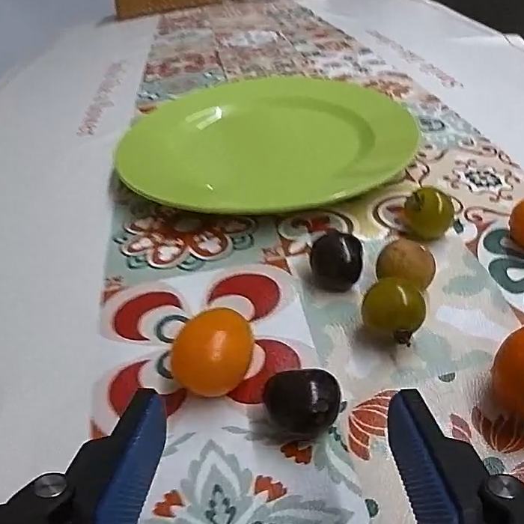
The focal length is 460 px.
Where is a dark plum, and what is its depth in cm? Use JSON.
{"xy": [302, 400], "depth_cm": 15.6}
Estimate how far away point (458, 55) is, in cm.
51.9
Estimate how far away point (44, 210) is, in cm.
29.9
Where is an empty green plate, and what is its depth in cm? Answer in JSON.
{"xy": [267, 144], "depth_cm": 32.7}
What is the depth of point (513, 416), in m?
0.162
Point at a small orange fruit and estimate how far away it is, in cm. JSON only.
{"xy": [212, 352], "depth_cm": 17.0}
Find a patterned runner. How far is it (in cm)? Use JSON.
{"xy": [252, 520], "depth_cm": 14.3}
